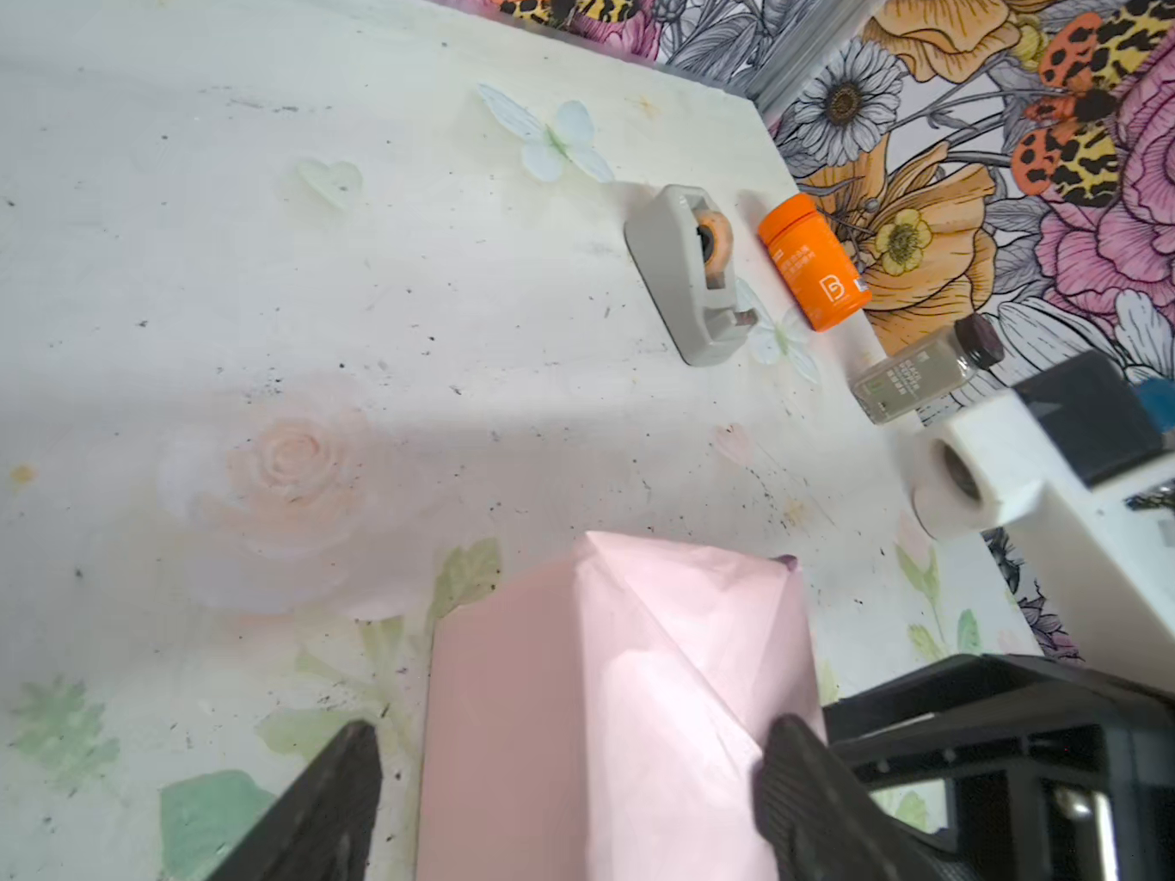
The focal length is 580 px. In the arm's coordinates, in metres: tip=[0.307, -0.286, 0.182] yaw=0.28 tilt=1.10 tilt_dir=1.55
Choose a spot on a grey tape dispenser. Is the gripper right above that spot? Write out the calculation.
Grey tape dispenser: pixel (692, 276)
Spot straight below the gripper: (345, 787)
Error right in the image ≈ 0.170 m
Error up in the image ≈ 0.288 m
Image right, in the arm's axes = (cos(yaw), sin(yaw)) = (cos(0.28), sin(0.28)) = (0.961, 0.276)
Image up, in the arm's axes = (-sin(yaw), cos(yaw)) = (-0.276, 0.961)
Move = error right · image right + error up · image up = 0.170 · (0.961, 0.276) + 0.288 · (-0.276, 0.961) = (0.084, 0.324) m
New position = tip + move = (0.307, -0.286) + (0.084, 0.324) = (0.391, 0.038) m
Length of the move = √(0.084² + 0.324²) = 0.335 m
Lined up (within 0.02 m)? 0.335 ≥ 0.02, so no
